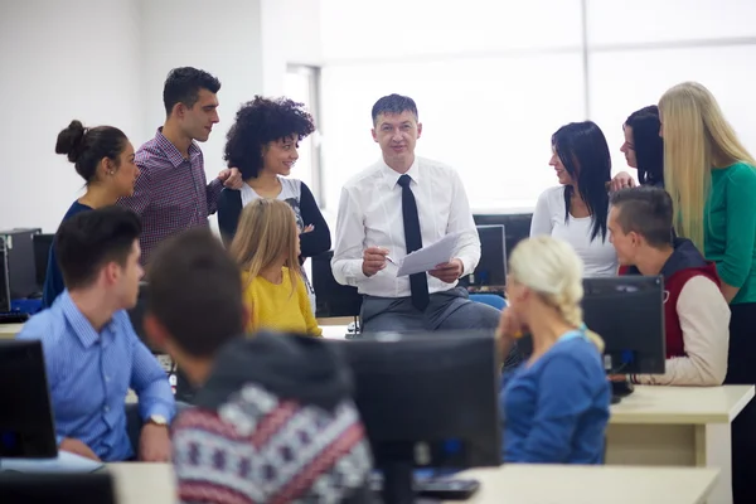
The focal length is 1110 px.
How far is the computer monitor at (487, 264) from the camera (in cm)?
547.7
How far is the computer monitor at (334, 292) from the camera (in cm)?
506.6
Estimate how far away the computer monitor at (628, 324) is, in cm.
351.8
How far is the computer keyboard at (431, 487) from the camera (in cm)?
251.6
